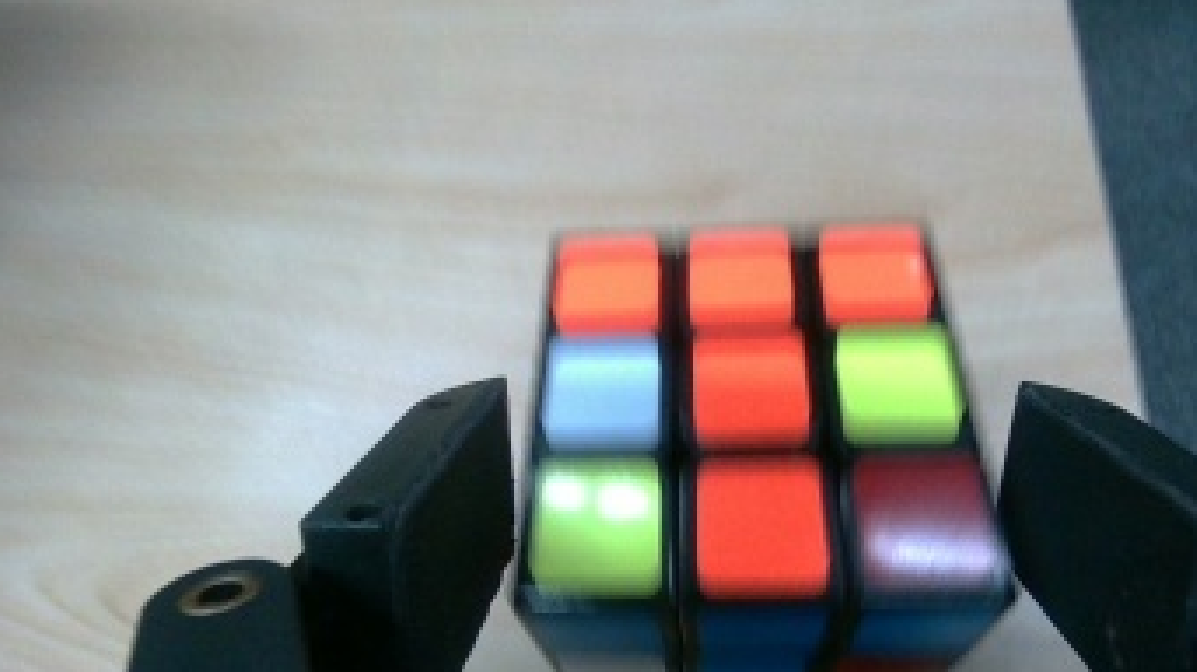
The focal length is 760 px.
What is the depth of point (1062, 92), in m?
0.215
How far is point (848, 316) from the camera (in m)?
0.099
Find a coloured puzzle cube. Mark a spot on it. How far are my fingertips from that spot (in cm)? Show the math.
Where the fingertips would meet: pixel (741, 442), depth ≈ 11.2 cm
Coloured puzzle cube: pixel (761, 558), depth ≈ 8.2 cm
Ahead = object depth − fingertip depth = 8.2 − 11.2 = -3.0 cm
Right of the fingertips ≈ 0.0 cm
Down from the fingertips ≈ 1.1 cm
Distance = √(ahead² + right² + down²) = √((-3.0)² + 0.0² + 1.1²) = 3.2 cm
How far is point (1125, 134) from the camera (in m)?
1.160
